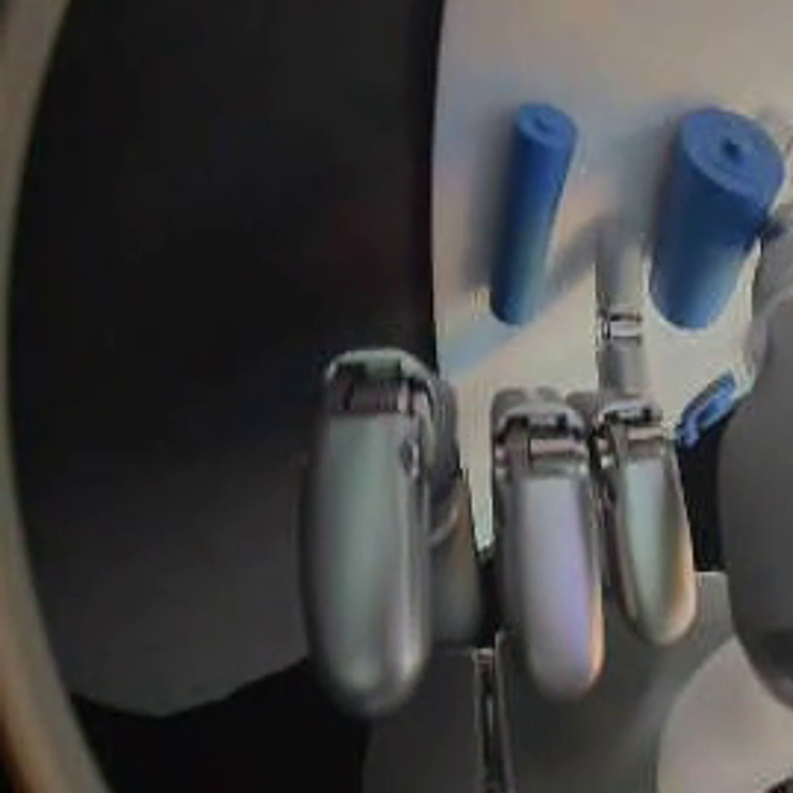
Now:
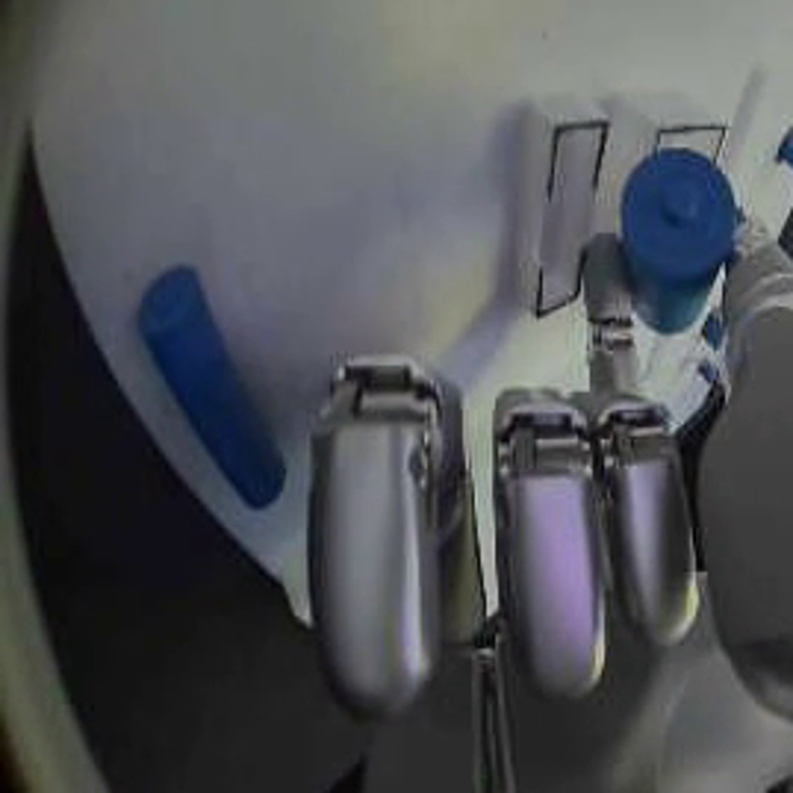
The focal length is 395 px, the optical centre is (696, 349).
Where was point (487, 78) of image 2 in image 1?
[762, 82]
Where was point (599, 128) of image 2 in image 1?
out of view
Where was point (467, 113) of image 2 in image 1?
[743, 100]
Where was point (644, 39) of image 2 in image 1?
out of view
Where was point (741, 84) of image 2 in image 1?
out of view
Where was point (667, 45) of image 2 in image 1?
out of view
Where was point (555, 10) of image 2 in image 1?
out of view
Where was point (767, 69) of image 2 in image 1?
out of view
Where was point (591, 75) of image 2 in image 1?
out of view
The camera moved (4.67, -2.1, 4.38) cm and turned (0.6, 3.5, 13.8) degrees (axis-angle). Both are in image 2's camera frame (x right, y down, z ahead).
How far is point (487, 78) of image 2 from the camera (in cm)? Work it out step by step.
Match in image 1: (762, 82)
Lens distortion: too large to triangulate
Depth by eye ≈ 7.8 cm
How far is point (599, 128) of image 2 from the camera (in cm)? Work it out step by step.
Match in image 1: out of view, so can't triangulate
Depth by eye ≈ 10.0 cm
